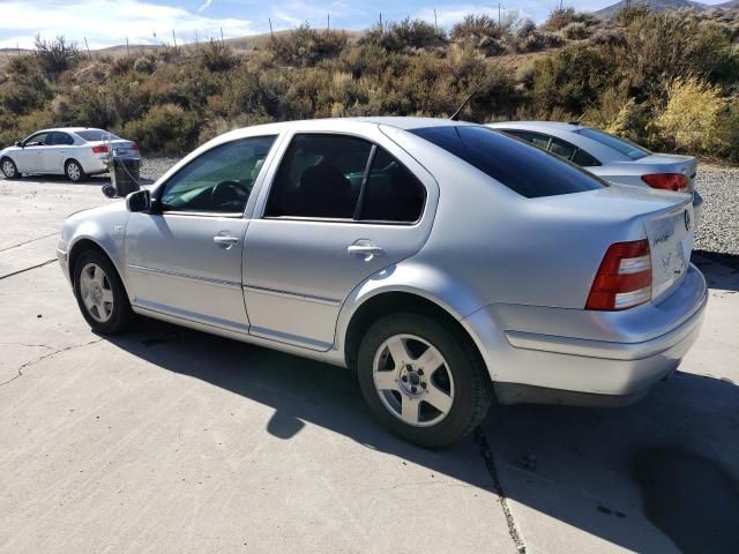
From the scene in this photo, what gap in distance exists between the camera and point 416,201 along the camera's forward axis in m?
3.03

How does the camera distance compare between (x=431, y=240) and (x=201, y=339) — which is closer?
(x=431, y=240)

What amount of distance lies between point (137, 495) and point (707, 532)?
8.45ft

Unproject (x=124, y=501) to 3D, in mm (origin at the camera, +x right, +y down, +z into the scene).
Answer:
(-1164, 1065, 2791)

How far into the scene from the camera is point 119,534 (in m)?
2.58

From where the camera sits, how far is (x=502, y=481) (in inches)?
113

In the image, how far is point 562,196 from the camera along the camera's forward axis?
2.98m

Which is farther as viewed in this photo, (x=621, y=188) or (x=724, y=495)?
(x=621, y=188)

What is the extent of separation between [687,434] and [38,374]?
4.20 metres

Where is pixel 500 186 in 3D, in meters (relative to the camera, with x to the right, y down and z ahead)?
(0.64, -0.44, 2.88)

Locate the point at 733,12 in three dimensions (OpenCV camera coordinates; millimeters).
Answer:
(19381, -14098, 31312)

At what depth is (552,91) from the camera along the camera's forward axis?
62.3 ft

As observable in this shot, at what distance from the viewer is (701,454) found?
3.07 m

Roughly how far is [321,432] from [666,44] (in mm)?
19180

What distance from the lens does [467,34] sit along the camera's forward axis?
29.3 metres

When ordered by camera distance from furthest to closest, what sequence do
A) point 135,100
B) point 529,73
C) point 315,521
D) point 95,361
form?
point 135,100 > point 529,73 > point 95,361 > point 315,521

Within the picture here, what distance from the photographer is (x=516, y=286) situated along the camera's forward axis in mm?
2646

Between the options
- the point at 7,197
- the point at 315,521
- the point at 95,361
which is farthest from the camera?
the point at 7,197

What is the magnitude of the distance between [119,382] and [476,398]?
2.49 m

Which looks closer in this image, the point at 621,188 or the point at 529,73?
the point at 621,188

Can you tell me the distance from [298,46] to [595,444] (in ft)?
99.1

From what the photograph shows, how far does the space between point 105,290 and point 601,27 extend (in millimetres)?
27032

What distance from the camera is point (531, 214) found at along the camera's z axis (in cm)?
271
